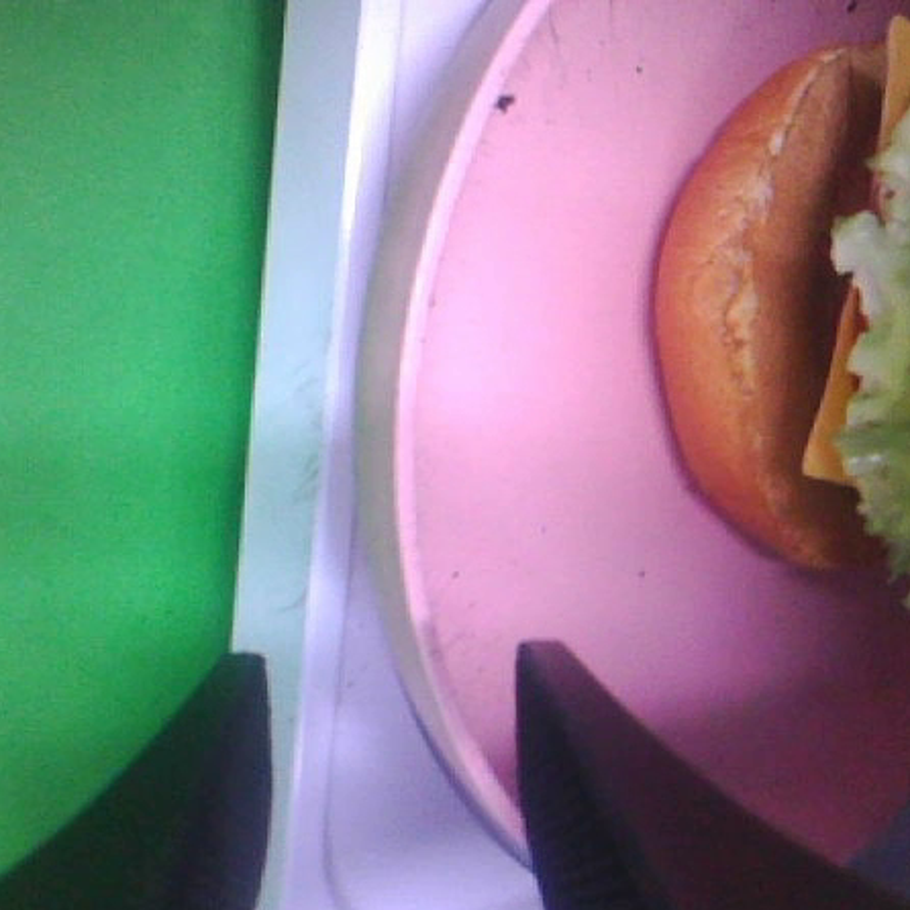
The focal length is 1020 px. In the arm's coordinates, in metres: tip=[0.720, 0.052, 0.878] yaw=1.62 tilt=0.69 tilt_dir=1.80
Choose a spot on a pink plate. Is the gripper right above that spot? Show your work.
Pink plate: at (531, 511)
Where the gripper would land: (46, 547)
Gap right in the picture ≈ 0.072 m
Gap up in the picture ≈ 0.007 m
Picture right, in the arm's axes = (cos(yaw), sin(yaw)) = (cos(1.62), sin(1.62)) = (-0.049, 0.999)
Picture up, in the arm's axes = (-sin(yaw), cos(yaw)) = (-0.999, -0.049)
Move = gap right · picture right + gap up · picture up = 0.072 · (-0.049, 0.999) + 0.007 · (-0.999, -0.049) = (-0.011, 0.072) m
New position = tip + move = (0.720, 0.052) + (-0.011, 0.072) = (0.709, 0.124) m
Length of the move = √((-0.011)² + 0.072²) = 0.073 m
Lined up (within 0.02 m)? 0.073 ≥ 0.02, so no
